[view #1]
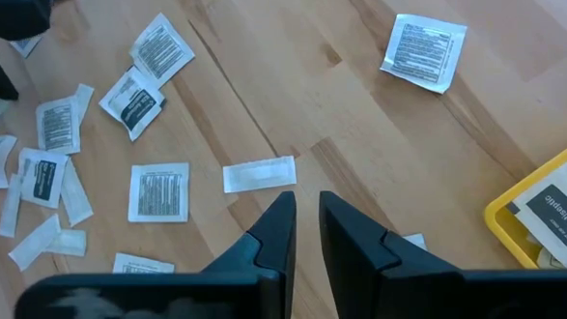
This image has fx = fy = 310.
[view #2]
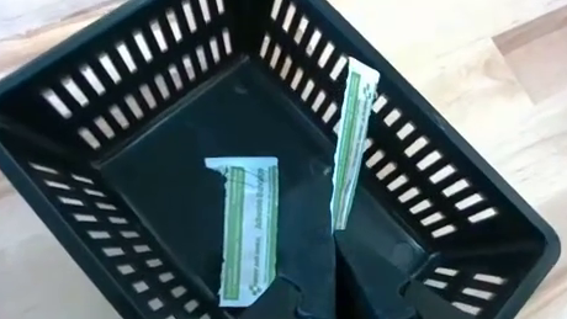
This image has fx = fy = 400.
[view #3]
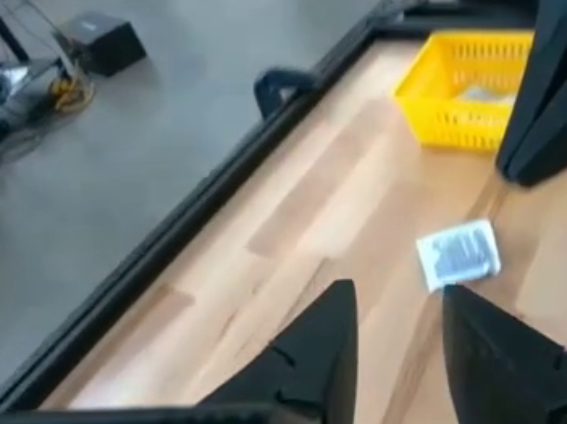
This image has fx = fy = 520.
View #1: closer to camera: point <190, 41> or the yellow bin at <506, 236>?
Looks like the yellow bin at <506, 236>.
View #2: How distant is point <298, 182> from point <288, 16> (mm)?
68 millimeters or so.
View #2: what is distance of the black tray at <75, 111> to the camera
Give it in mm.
143 millimeters or so.
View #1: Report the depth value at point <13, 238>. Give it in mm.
Roughly 304 millimeters.
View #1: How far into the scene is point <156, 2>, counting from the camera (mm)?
About 302 millimeters from the camera.
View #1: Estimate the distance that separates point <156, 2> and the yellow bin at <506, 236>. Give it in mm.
Somewhere around 336 millimeters.
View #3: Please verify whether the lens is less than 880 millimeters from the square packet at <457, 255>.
yes
